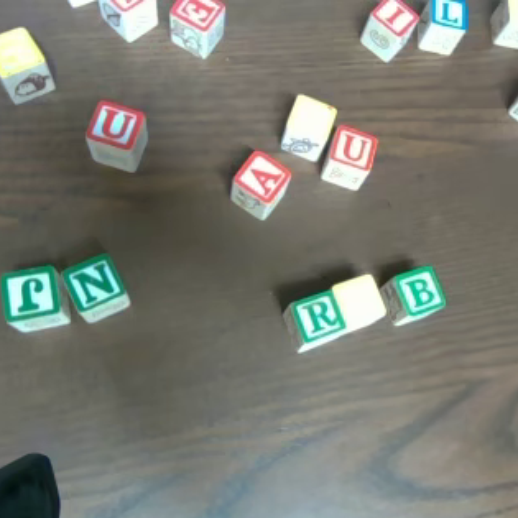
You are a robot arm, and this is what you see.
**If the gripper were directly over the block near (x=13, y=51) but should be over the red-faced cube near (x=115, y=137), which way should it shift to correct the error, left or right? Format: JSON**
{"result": "right"}

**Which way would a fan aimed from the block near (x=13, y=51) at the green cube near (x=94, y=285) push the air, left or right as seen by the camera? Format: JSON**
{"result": "right"}

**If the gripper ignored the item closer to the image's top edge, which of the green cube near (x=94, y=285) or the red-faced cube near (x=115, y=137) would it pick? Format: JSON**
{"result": "the green cube"}

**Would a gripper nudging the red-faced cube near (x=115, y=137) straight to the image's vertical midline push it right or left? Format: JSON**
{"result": "right"}

